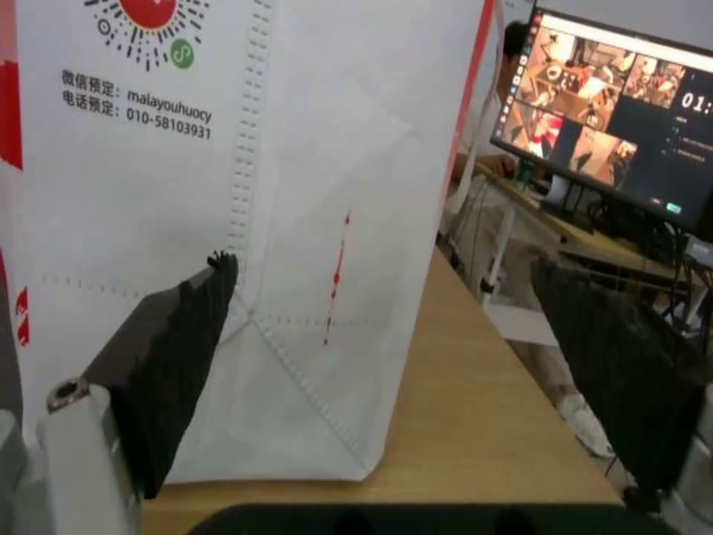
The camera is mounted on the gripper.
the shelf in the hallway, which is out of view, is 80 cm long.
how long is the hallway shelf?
80 cm
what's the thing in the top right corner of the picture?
a monitor that's switched on
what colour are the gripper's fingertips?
black
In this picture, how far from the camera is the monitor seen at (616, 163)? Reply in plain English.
Relative to the camera, the monitor seen at (616, 163) sits at a depth of 1.100 m.
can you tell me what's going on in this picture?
a white bag with red trim and chinese writing stands on a wooden table between two dark gripper fingers, with a lit monitor and another desk in the background.
